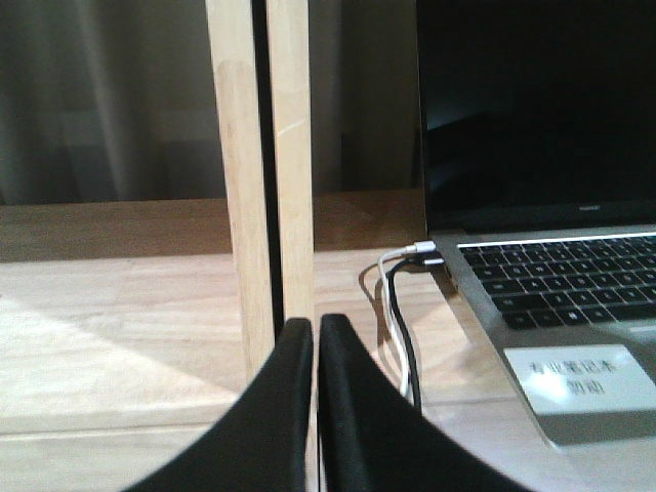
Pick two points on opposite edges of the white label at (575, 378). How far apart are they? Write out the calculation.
True size ~ 7.9 cm
Edge pixels: (520, 381), (648, 376)
Apparent size = sqrt((648 - 520)**2 + (381 - 376)**2) = 128 px
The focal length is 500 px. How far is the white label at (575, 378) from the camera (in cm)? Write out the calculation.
Distance from the camera = focal length * true size / apparent size = 500 * 7.9 / 128 = 30.9 cm
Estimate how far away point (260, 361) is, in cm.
29.8
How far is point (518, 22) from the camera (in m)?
0.443
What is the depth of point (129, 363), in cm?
33.8
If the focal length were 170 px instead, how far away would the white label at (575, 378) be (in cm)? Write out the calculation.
Distance from the camera = focal length * true size / apparent size = 170 * 7.9 / 128 = 10.5 cm
